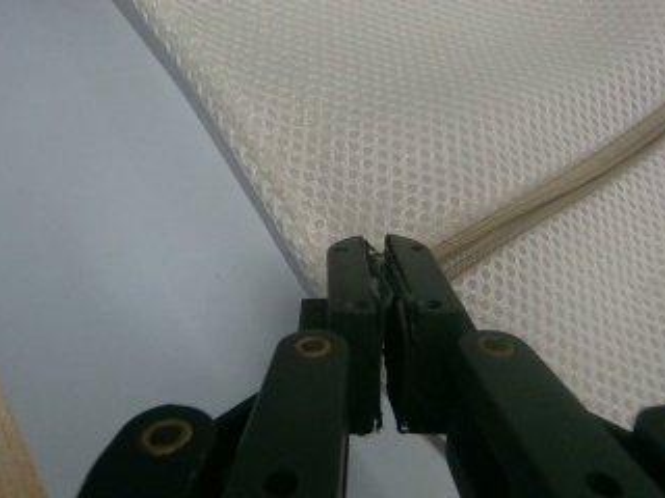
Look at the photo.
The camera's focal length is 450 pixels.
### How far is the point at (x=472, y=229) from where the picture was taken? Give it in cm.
13.1 centimetres

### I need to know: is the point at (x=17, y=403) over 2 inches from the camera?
Yes

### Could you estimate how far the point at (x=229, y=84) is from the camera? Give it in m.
0.141 metres

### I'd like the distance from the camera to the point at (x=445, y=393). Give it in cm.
7.1 centimetres

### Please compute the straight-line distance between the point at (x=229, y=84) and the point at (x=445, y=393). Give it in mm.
114 millimetres

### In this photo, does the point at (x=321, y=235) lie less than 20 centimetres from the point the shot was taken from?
Yes

